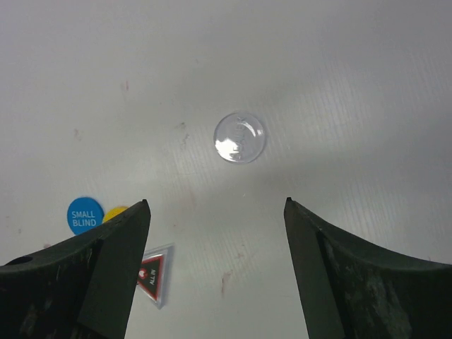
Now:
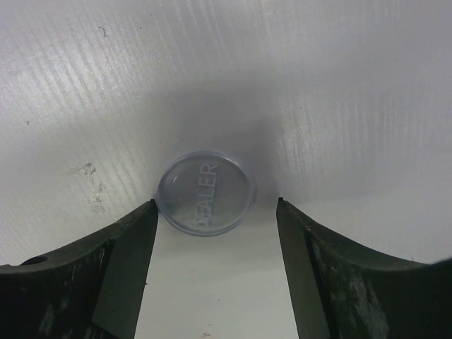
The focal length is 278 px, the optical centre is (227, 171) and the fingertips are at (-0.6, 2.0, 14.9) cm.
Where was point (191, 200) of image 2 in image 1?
[230, 139]
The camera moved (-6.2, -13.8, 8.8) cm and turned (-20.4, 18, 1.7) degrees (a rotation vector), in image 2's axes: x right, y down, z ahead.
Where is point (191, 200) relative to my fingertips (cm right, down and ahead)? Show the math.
Match in image 1: (230, 139)
Lens distortion: small
With the camera's turn undone = (230, 139) rotated by (20.4, -18, -1.7) degrees = (131, 25)
Disparity in y = 25 - 200 = -175 px
Pixels from centre = 25 - 171 = -146 px
Depth = (focal length · move down - pixels from centre · move ahead) / disparity = (278 · (-13.8) - (-146) · 8.8) / (-175) = (-3836.4 - (-1284.8)) / (-175) = -2551.6 / (-175) = 14.6 cm
Right of the camera = (x - centre x) · depth / focal length = (191 - 227) · 14.6 / 278 = -1.9 cm
Down from the camera = (y - centre y) · depth / focal length = (200 - 171) · 14.6 / 278 = 1.5 cm
Offset = (right, down, depth) - fingertips = (-1.9, 1.5, 14.6) - (-0.6, 2.0, 14.9) = (-1.3, -0.5, -0.3) cm
Is that point where the fingertips would close? yes
